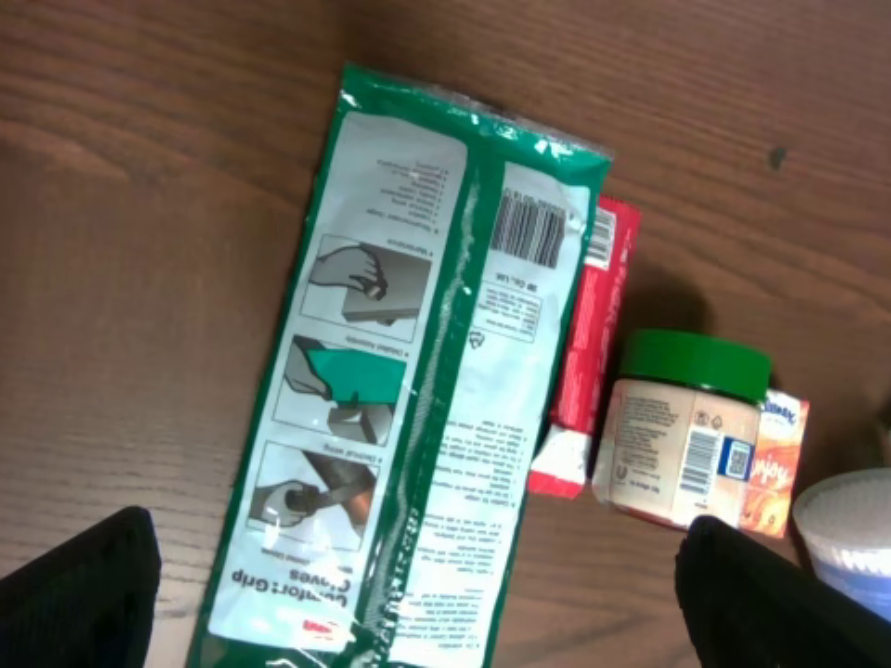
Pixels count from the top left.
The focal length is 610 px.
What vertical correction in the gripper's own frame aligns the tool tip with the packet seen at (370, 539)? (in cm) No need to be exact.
down by 12 cm
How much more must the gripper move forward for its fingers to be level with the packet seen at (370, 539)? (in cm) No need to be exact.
13 cm
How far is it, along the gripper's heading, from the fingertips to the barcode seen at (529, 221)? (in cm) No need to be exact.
21 cm
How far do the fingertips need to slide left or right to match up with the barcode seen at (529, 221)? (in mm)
right by 50 mm
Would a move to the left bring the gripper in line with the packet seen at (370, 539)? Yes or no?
yes
